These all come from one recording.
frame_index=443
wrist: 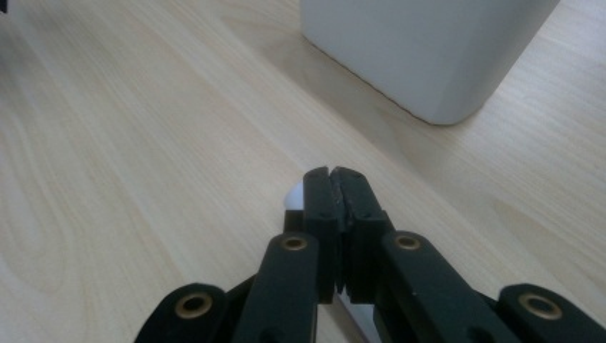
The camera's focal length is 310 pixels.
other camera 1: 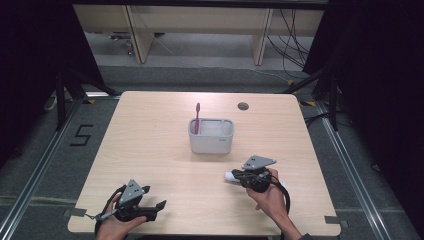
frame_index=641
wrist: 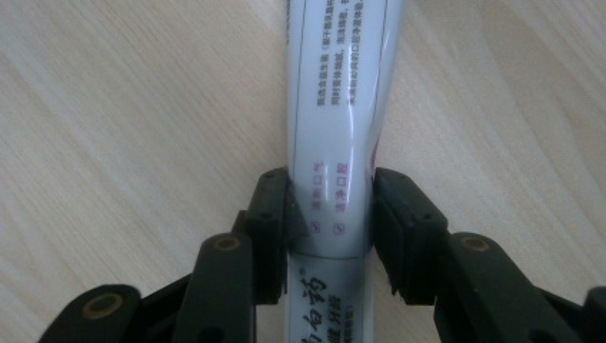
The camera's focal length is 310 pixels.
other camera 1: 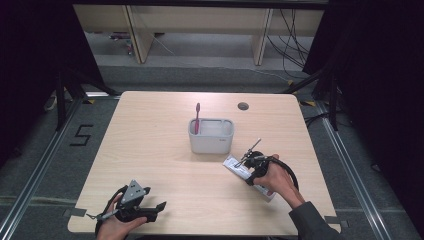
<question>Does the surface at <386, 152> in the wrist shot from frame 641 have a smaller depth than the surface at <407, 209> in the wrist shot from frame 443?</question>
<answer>yep</answer>
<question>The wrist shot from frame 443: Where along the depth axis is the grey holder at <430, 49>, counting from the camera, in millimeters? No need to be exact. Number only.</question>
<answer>157</answer>
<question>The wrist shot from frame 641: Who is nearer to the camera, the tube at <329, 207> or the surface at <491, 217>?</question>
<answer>tube at <329, 207></answer>
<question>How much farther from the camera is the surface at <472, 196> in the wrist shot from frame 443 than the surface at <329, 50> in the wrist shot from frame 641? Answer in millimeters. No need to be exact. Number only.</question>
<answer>87</answer>
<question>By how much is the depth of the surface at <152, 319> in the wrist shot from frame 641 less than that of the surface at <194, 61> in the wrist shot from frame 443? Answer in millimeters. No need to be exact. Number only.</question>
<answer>170</answer>
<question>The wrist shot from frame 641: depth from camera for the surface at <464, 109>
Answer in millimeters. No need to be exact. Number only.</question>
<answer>116</answer>
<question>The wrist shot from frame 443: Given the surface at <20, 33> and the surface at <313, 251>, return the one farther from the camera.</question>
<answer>surface at <20, 33></answer>
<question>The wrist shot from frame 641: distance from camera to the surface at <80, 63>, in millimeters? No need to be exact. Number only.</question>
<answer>118</answer>
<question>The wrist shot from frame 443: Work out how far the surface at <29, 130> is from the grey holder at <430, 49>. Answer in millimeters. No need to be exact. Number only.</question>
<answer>242</answer>
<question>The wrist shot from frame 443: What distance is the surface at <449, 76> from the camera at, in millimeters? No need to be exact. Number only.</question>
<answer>162</answer>
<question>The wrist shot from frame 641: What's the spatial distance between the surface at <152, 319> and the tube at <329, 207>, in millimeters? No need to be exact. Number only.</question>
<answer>48</answer>
